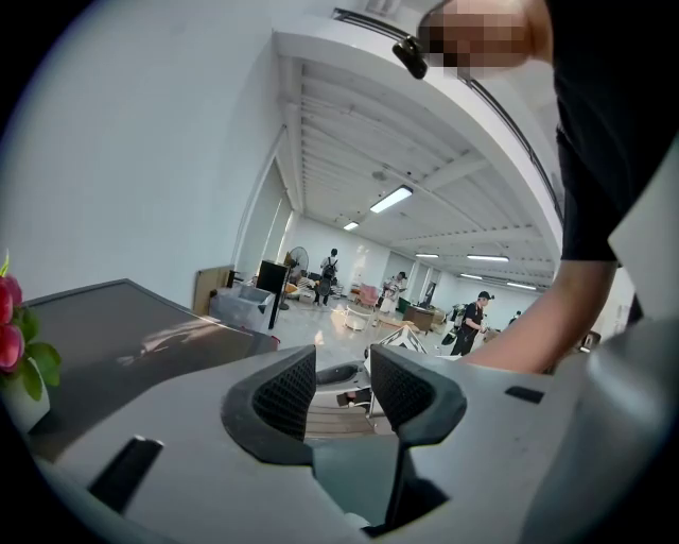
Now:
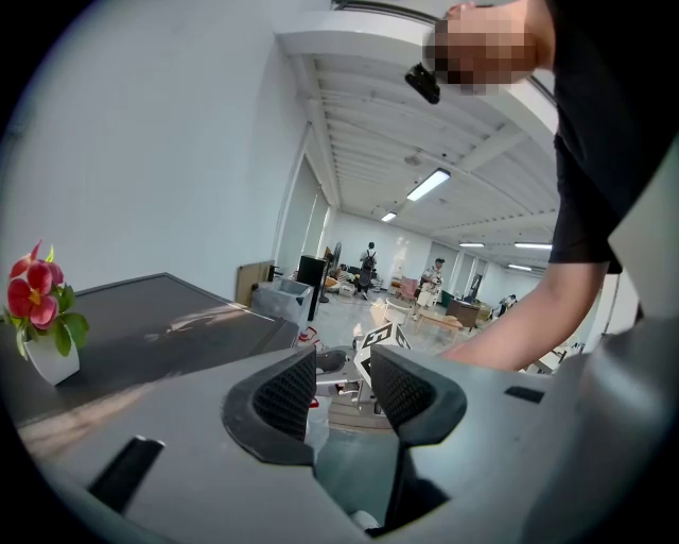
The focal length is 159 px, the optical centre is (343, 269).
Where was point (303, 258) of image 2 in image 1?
[264, 263]
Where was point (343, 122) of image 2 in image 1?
[318, 131]
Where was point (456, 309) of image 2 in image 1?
[413, 315]
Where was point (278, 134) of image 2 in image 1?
[252, 134]
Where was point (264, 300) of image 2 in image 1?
[223, 307]
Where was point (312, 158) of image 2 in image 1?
[281, 162]
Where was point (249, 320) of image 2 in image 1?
[227, 336]
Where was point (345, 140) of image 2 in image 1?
[317, 148]
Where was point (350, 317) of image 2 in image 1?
[311, 324]
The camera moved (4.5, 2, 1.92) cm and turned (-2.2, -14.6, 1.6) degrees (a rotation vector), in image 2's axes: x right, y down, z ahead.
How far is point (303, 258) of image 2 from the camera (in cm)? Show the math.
Same point in image 1: (264, 263)
Lens distortion: small
With the camera's turn undone = (264, 263) rotated by (2.2, 14.6, -1.6) degrees = (309, 259)
Disparity in x = 309 - 303 = 6 px, too small to triangulate
Depth by eye ≈ 250.7 cm
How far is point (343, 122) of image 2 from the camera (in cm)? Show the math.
Same point in image 1: (318, 131)
Lens distortion: too large to triangulate
Depth by eye ≈ 164.8 cm
